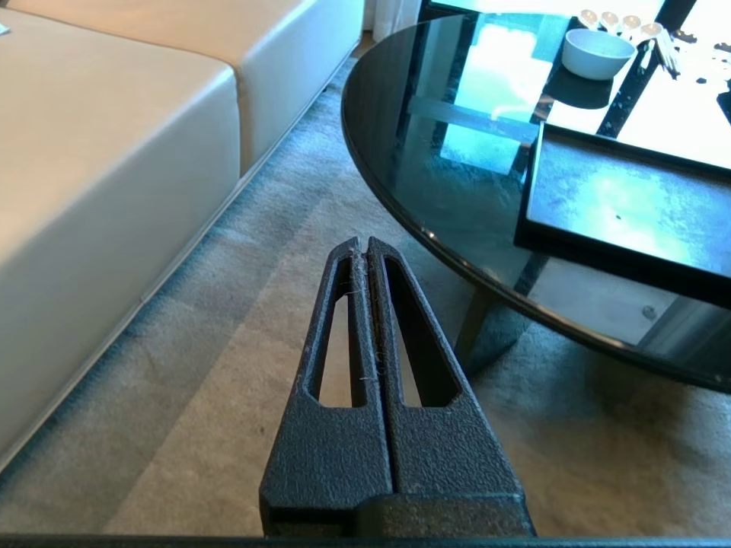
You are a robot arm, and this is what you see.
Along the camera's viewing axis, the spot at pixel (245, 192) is 51in out.
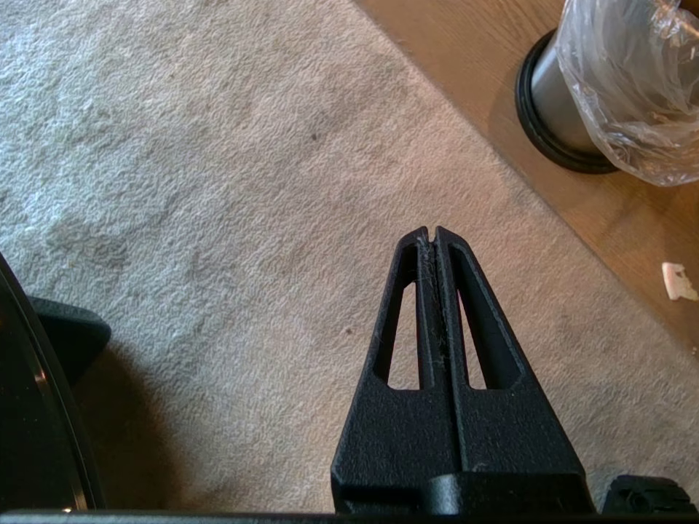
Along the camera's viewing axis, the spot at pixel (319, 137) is 28in out.
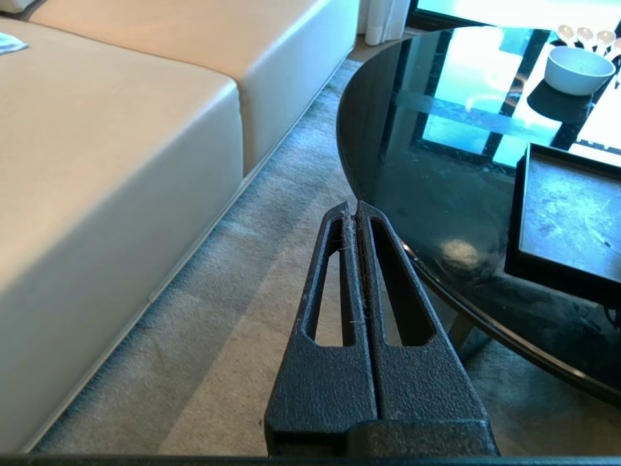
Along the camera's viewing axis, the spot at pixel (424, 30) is 89in out.
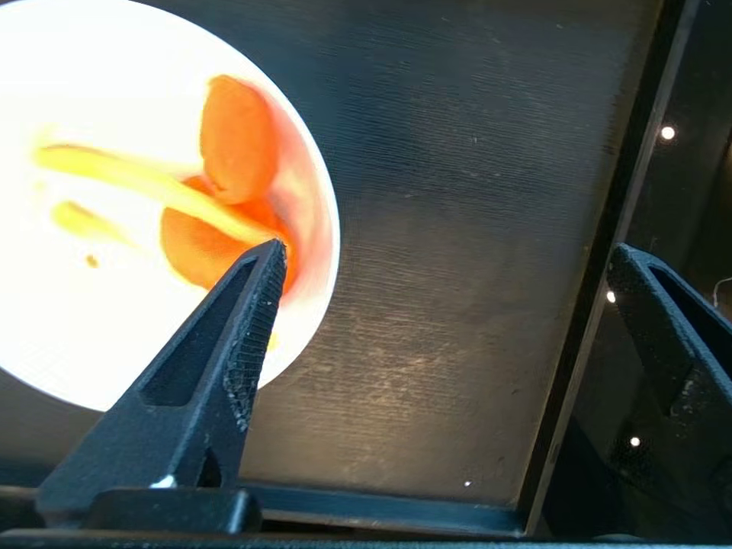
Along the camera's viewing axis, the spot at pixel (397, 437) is 8in out.
